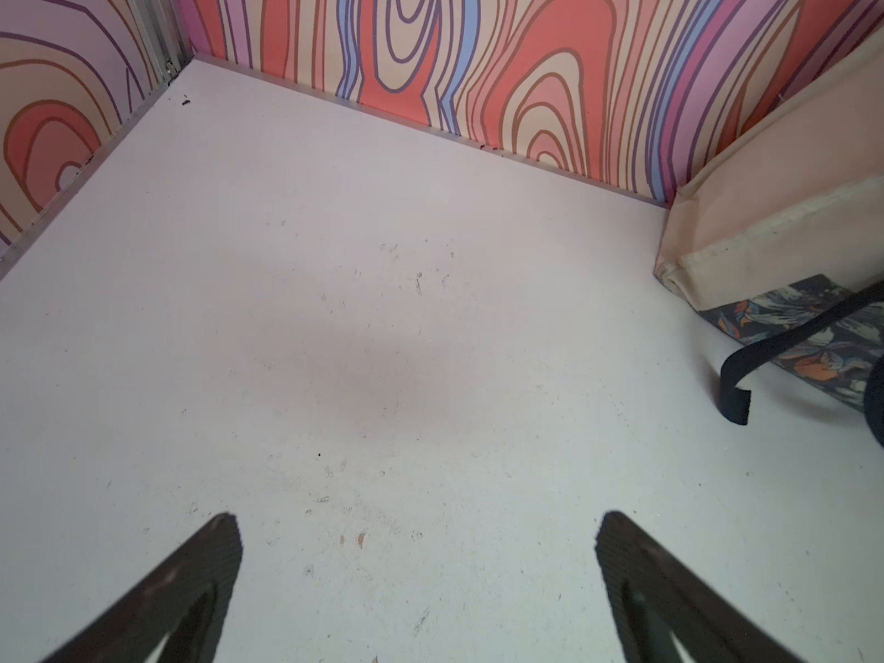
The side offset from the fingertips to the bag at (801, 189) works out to 12.7 inches to the right.
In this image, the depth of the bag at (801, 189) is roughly 12.1 inches.
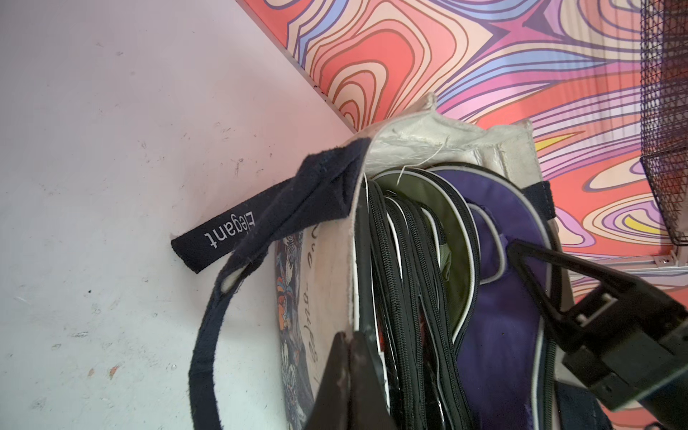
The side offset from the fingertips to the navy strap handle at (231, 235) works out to 4.3 inches to the left.
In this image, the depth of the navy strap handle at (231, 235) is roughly 9.2 inches.
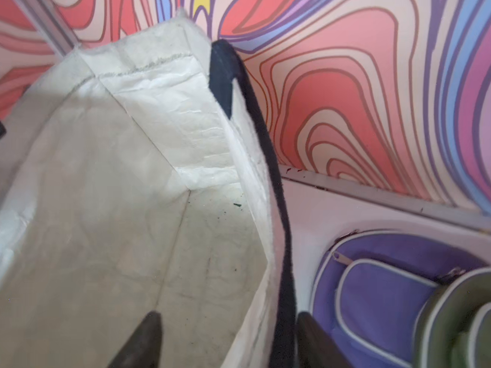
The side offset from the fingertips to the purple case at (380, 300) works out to 6.0 inches to the right.
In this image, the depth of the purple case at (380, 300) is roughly 9.9 inches.
